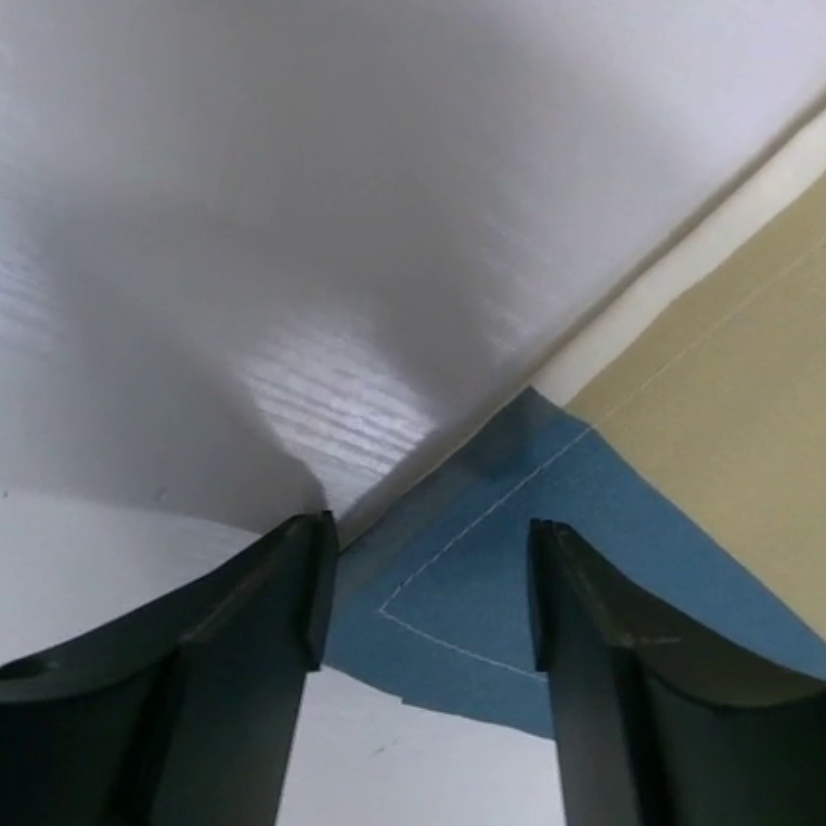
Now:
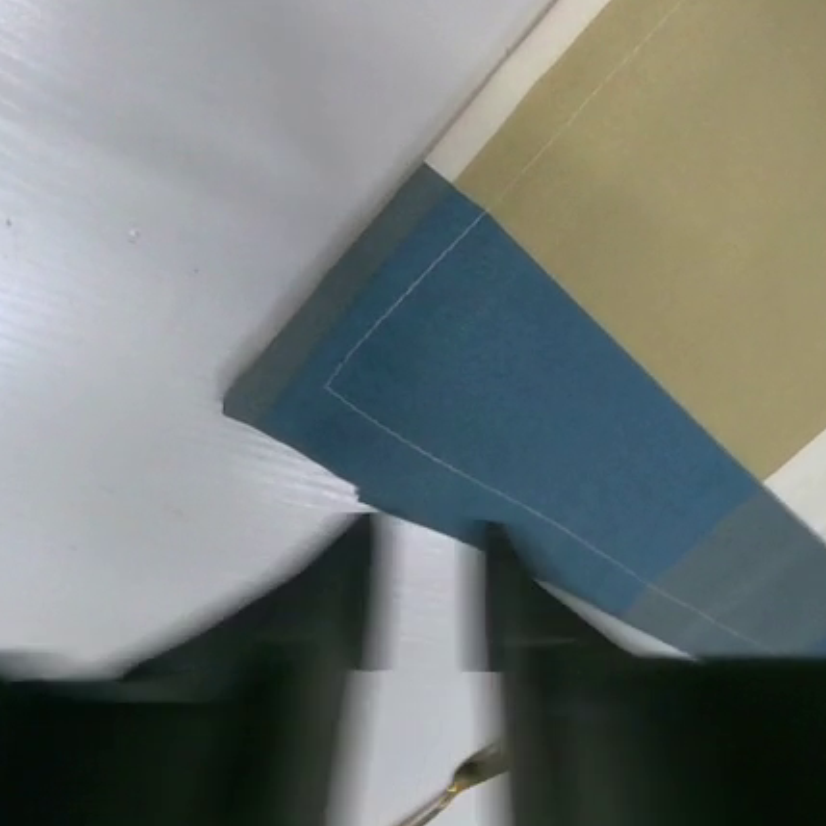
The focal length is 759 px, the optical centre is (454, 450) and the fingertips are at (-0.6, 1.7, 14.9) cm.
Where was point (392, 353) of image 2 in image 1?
[460, 572]
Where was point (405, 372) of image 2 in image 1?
[473, 589]
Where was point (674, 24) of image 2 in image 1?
out of view
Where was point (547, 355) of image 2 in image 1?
[636, 558]
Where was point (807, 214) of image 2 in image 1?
out of view
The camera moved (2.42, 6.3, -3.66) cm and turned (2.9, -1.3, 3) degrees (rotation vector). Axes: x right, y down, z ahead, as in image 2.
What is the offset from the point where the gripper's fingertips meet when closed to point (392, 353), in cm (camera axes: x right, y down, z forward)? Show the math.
Match in image 1: (460, 572)
Lens distortion: small
Corrected for the turn = (460, 572) rotated by (-2.9, 1.3, -3) degrees = (485, 611)
Disparity in y = 611 - 353 = 258 px
Pixels from centre = 611 - 450 = 161 px
Depth = (focal length · move down - pixels from centre · move ahead) / disparity = (759 · 6.3 - 161 · (-3.66)) / 258 = (4781.7 - (-589.26)) / 258 = 5370.96 / 258 = 20.8 cm
Right of the camera = (x - centre x) · depth / focal length = (392 - 454) · 20.8 / 759 = -1.7 cm
Down from the camera = (y - centre y) · depth / focal length = (353 - 450) · 20.8 / 759 = -2.7 cm
Offset = (right, down, depth) - fingertips = (-1.7, -2.7, 20.8) - (-0.6, 1.7, 14.9) = (-1.1, -4.4, 5.9) cm
Between the fingers? no
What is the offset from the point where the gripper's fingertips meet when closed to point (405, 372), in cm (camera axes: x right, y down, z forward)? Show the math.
Match in image 1: (473, 589)
Lens distortion: small
Corrected for the turn = (473, 589) rotated by (-2.9, 1.3, -3) degrees = (499, 628)
Disparity in y = 628 - 372 = 256 px
Pixels from centre = 628 - 450 = 178 px
Depth = (focal length · move down - pixels from centre · move ahead) / disparity = (759 · 6.3 - 178 · (-3.66)) / 256 = (4781.7 - (-651.48)) / 256 = 5433.18 / 256 = 21.2 cm
Right of the camera = (x - centre x) · depth / focal length = (405 - 454) · 21.2 / 759 = -1.4 cm
Down from the camera = (y - centre y) · depth / focal length = (372 - 450) · 21.2 / 759 = -2.2 cm
Offset = (right, down, depth) - fingertips = (-1.4, -2.2, 21.2) - (-0.6, 1.7, 14.9) = (-0.8, -3.9, 6.3) cm
Between the fingers? no
